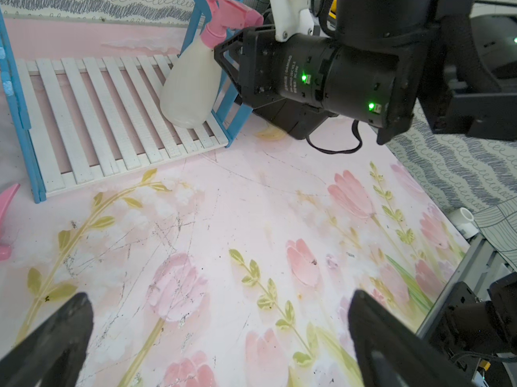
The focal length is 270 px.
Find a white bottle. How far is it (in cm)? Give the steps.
Location: (192, 84)
Edges: (176, 125), (237, 1)
Apparent span = √((237 - 176)² + (125 - 1)²) = 138 px
Physical span ≈ 19.0 cm
Depth = focal length × physical span / apparent span = 270 × 19.0 / 138 = 37.2 cm
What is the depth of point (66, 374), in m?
0.081
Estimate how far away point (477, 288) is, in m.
0.526
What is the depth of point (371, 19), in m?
0.165
